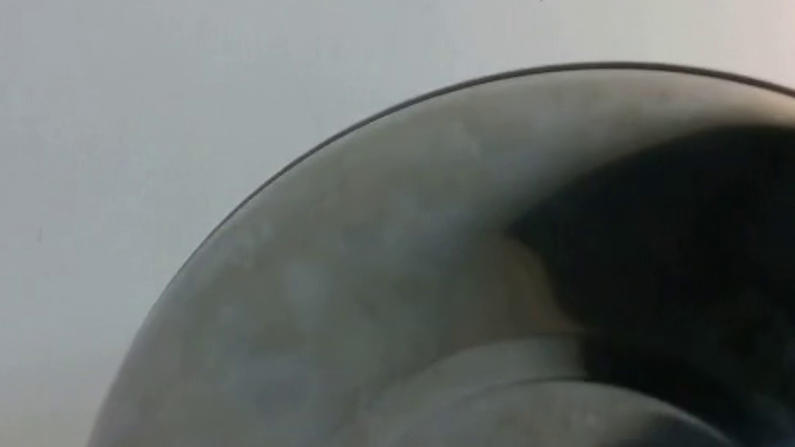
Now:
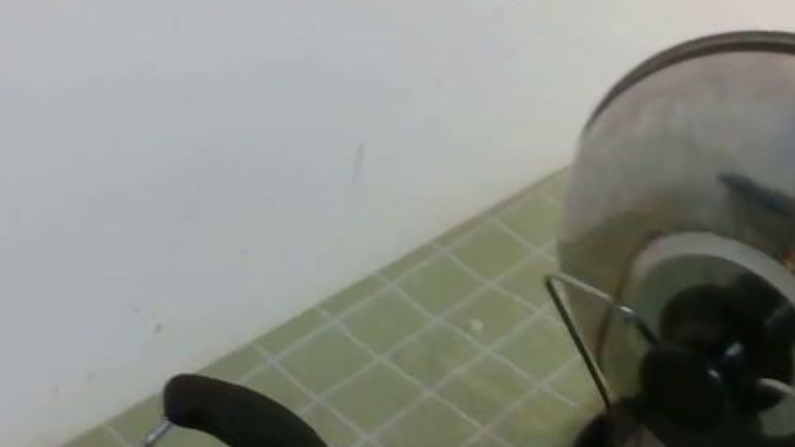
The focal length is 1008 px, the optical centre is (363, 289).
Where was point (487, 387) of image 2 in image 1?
out of view
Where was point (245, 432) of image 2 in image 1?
out of view
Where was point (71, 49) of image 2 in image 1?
out of view
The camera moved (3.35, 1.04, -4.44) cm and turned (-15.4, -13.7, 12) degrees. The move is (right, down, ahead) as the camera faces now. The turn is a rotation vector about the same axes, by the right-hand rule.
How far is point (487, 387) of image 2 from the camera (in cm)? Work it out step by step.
In image 1: out of view, so can't triangulate
Estimated depth ≈ 59.2 cm
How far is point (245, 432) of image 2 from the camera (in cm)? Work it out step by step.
In image 1: out of view, so can't triangulate
Estimated depth ≈ 35.2 cm
